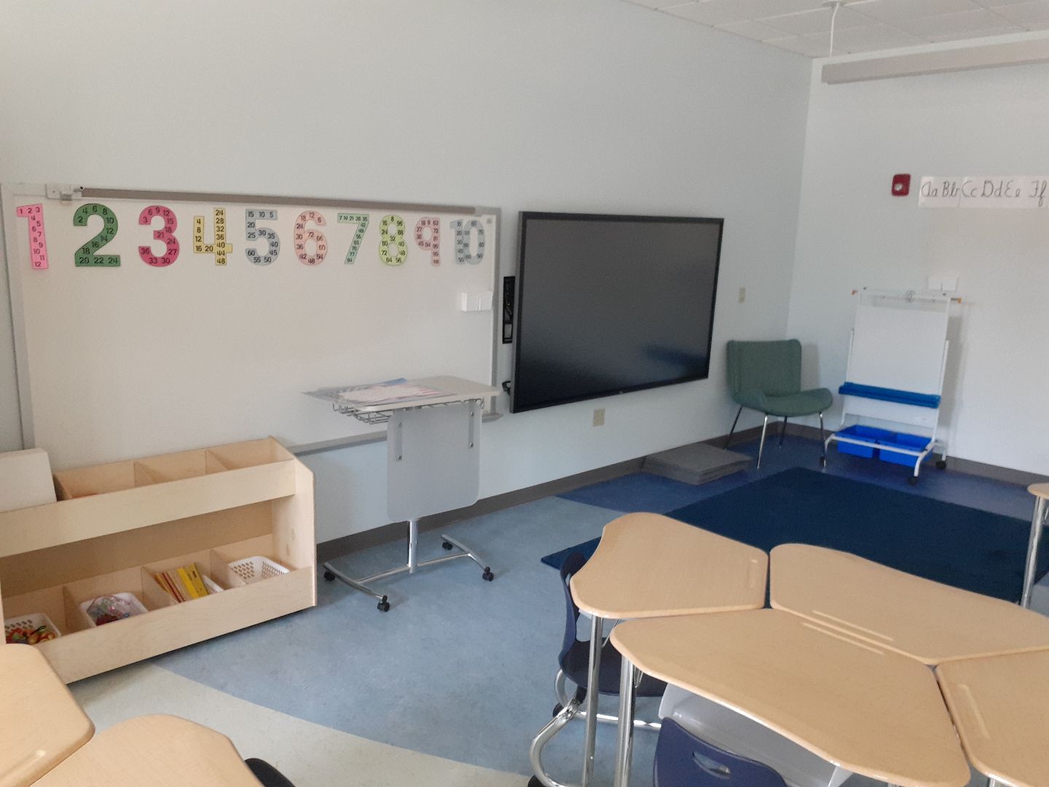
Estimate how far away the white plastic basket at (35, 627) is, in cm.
298.0
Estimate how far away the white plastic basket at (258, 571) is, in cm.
358.4
